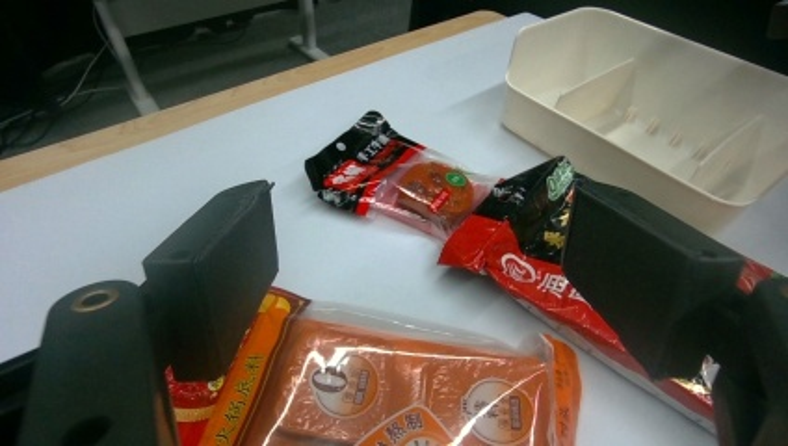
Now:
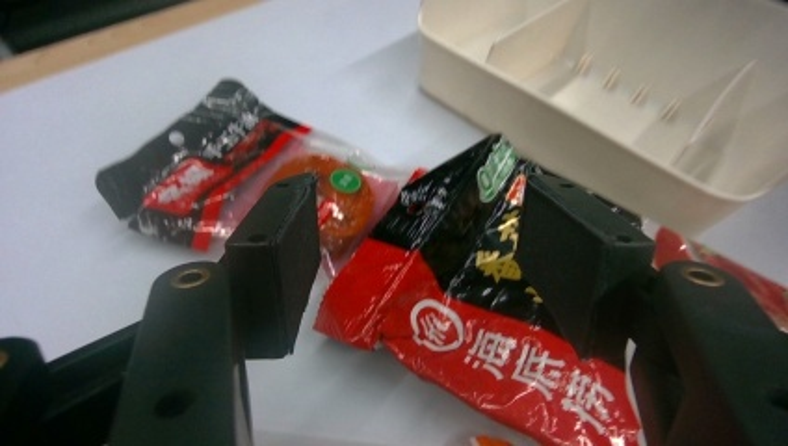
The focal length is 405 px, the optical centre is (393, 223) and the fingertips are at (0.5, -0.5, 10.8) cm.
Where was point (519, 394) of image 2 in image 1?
[572, 305]
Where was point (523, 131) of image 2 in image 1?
[580, 156]
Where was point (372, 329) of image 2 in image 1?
[479, 261]
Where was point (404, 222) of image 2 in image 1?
[496, 205]
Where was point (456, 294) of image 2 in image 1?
[530, 254]
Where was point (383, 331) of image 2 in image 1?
[487, 262]
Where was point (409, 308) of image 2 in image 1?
[500, 256]
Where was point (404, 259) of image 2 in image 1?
[497, 226]
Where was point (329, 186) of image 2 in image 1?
[445, 181]
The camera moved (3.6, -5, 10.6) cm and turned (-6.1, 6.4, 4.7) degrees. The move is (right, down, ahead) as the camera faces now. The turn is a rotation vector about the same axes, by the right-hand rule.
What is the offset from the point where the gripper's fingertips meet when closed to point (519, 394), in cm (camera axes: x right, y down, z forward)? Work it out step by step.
In image 1: (572, 305)
Lens distortion: small
Without the rotation = (572, 305) rotated by (6.1, -6.4, -4.7) degrees = (522, 246)
Parallax in y = 246 − 394 = -148 px
Pixels from centre = 246 − 223 = 23 px
Depth = (focal length × move down − pixels from centre × move ahead) ÷ parallax = (405 × (-5) − 23 × 10.6) ÷ (-148) = (-2025 − 243.8) ÷ (-148) = -2268.8 ÷ (-148) = 15.3 cm
Right of the camera = (x − centre x) × depth ÷ focal length = (519 − 393) × 15.3 ÷ 405 = 4.8 cm
Down from the camera = (y − centre y) × depth ÷ focal length = (394 − 223) × 15.3 ÷ 405 = 6.5 cm
From the fingertips = (right, down, depth) − fingertips = (4.8, 6.5, 15.3) − (0.5, -0.5, 10.8) = (4.3, 7.0, 4.5) cm
Would the fingertips close on that exact spot? no
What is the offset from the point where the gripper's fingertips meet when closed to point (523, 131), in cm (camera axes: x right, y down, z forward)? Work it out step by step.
In image 1: (580, 156)
Lens distortion: small
Without the rotation = (580, 156) rotated by (6.1, -6.4, -4.7) degrees = (524, 102)
Parallax in y = 102 − 131 = -29 px
Pixels from centre = 102 − 223 = -121 px
Depth = (focal length × move down − pixels from centre × move ahead) ÷ parallax = (405 × (-5) − (-121) × 10.6) ÷ (-29) = (-2025 − (-1282.6)) ÷ (-29) = -742.4 ÷ (-29) = 25.6 cm
Right of the camera = (x − centre x) × depth ÷ focal length = (523 − 393) × 25.6 ÷ 405 = 8.2 cm
Down from the camera = (y − centre y) × depth ÷ focal length = (131 − 223) × 25.6 ÷ 405 = -5.8 cm
From the fingertips = (right, down, depth) − fingertips = (8.2, -5.8, 25.6) − (0.5, -0.5, 10.8) = (7.7, -5.3, 14.8) cm
Would the fingertips close on that exact spot? no
